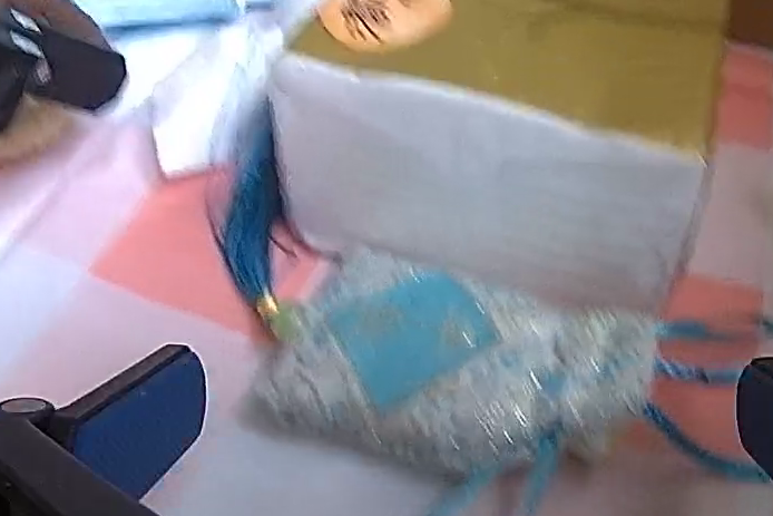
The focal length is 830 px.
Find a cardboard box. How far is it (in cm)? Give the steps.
Pixel: (499, 109)
Opposite edges: (303, 27), (714, 117)
Apparent size = √((714 - 303)² + (117 - 27)²) = 421 px
Real size ≈ 9.0 cm
Depth = focal length × real size / apparent size = 830 × 9.0 / 421 = 17.7 cm
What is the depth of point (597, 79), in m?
0.170
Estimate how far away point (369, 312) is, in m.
0.172
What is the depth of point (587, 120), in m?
0.161
